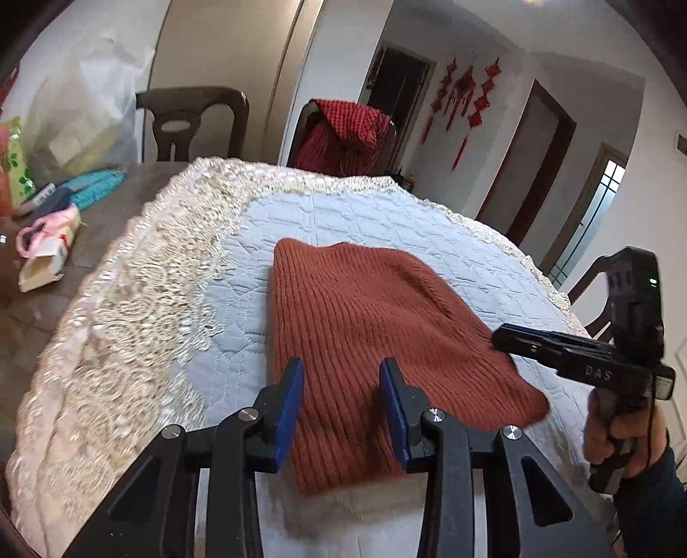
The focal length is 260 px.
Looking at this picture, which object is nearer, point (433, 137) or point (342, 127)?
point (342, 127)

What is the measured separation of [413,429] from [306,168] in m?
1.03

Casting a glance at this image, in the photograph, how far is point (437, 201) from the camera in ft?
8.39

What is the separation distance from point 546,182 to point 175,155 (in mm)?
3215

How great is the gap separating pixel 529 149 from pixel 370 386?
10.604 ft

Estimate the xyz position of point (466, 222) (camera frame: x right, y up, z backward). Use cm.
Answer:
(29.7, 17.3, -55.6)

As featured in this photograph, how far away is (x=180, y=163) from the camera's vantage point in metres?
0.43

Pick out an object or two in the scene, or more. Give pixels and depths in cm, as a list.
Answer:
- rust-red ribbed knit garment (369, 326): 14.8 cm
- pale blue quilted table cover (344, 215): 36.6 cm

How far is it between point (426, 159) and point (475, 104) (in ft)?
3.20

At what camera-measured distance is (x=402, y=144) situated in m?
3.04

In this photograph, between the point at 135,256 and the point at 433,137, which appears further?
the point at 433,137

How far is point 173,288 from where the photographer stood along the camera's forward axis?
18.7cm

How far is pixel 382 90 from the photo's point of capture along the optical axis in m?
2.59

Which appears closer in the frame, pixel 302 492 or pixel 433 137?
pixel 302 492

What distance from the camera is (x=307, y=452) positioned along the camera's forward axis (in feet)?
0.35

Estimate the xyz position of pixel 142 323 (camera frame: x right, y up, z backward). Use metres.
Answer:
(-0.145, -0.020, -0.155)

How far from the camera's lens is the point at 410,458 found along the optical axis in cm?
6.4

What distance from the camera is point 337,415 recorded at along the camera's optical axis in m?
0.12
